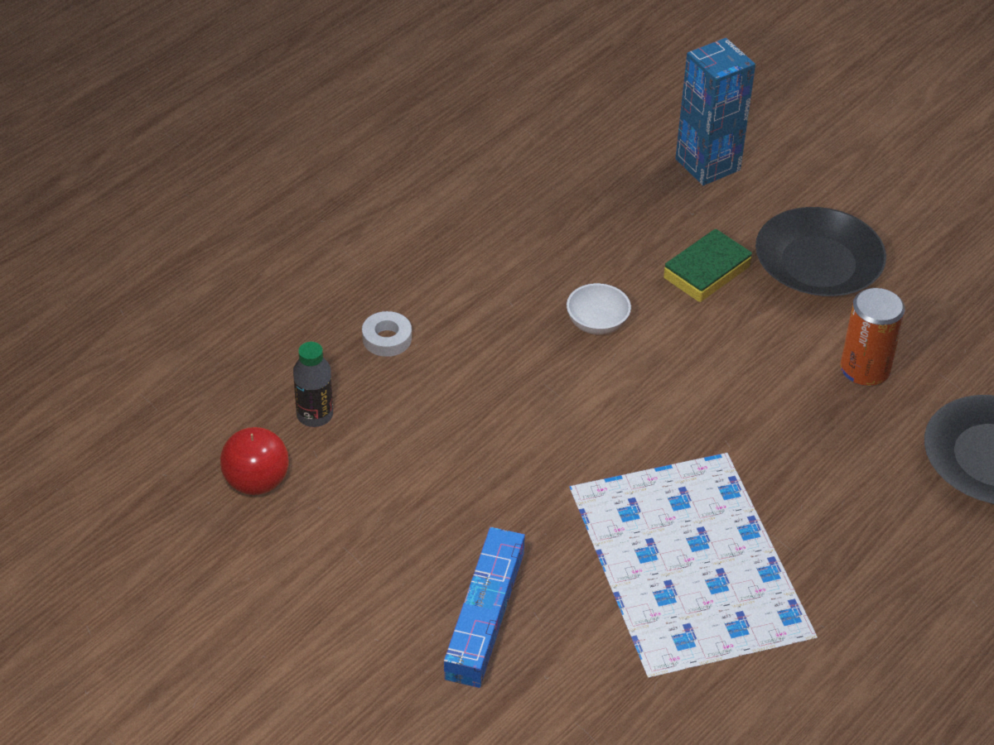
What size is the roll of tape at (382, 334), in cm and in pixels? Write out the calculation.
Physical size ≈ 6.4 cm
Edge pixels: (362, 334), (411, 334)
Size in pixels = 411 − 362 = 49 px
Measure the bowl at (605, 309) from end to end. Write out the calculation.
Physical size ≈ 8.3 cm
Edge pixels: (567, 309), (629, 309)
Size in pixels = 629 − 567 = 62 px
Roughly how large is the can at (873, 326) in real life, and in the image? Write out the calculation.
Physical size ≈ 13.2 cm
Edge pixels: (860, 384), (883, 288)
Size in pixels = √((883 − 860)² + (384 − 288)²) = 99 px
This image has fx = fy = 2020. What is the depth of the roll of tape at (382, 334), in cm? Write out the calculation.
Distance = focal length × physical size ÷ size in pixels = 2020 × 6.4 ÷ 49 = 263.8 cm
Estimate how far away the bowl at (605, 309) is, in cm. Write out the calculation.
Distance = focal length × physical size ÷ size in pixels = 2020 × 8.3 ÷ 62 = 270.4 cm
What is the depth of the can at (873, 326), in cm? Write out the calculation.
Distance = focal length × physical size ÷ size in pixels = 2020 × 13.2 ÷ 99 = 269.3 cm
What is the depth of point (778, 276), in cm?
275.4
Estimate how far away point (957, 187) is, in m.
2.92
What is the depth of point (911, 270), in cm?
279.4
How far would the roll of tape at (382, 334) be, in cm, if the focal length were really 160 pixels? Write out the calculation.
Distance = focal length × physical size ÷ size in pixels = 160 × 6.4 ÷ 49 = 20.9 cm
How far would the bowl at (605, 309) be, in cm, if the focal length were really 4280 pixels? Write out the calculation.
Distance = focal length × physical size ÷ size in pixels = 4280 × 8.3 ÷ 62 = 573.0 cm
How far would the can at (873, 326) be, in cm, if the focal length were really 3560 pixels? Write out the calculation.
Distance = focal length × physical size ÷ size in pixels = 3560 × 13.2 ÷ 99 = 474.7 cm
